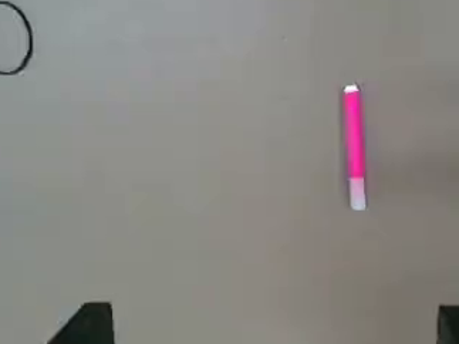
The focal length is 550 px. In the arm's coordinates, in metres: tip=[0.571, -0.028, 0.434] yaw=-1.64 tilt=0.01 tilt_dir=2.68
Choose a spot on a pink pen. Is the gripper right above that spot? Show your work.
Pink pen: pixel (353, 145)
Spot straight below the gripper: (308, 126)
Offset right in the image ≈ 0.046 m
Offset up in the image ≈ -0.020 m
Image right, in the arm's axes = (cos(yaw), sin(yaw)) = (cos(-1.64), sin(-1.64)) = (-0.069, -0.998)
Image up, in the arm's axes = (-sin(yaw), cos(yaw)) = (0.998, -0.069)
Move = offset right · image right + offset up · image up = 0.046 · (-0.069, -0.998) + (-0.020) · (0.998, -0.069) = (-0.023, -0.045) m
New position = tip + move = (0.571, -0.028) + (-0.023, -0.045) = (0.548, -0.073) m
Distance to move = √((-0.023)² + (-0.045)²) = 0.051 m
Lined up (within 0.02 m)? 0.051 ≥ 0.02, so no
